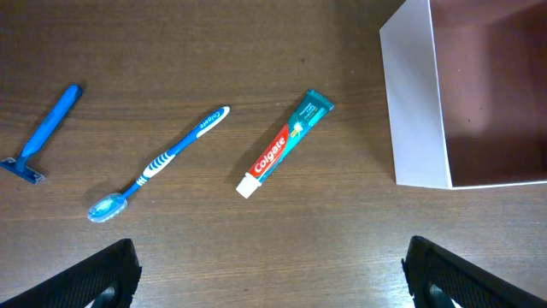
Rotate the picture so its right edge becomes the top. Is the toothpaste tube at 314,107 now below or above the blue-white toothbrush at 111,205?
Above
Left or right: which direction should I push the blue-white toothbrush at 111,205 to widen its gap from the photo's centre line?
Left
